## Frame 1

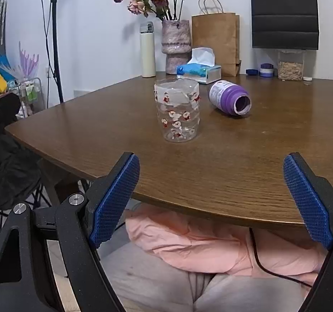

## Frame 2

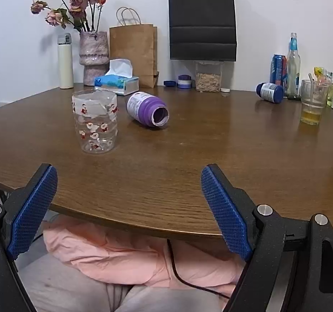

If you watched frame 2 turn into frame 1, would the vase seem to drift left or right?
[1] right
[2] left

[1] right

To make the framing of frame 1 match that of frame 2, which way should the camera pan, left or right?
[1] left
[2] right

[2] right

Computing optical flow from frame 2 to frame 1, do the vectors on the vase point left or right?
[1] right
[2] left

[1] right

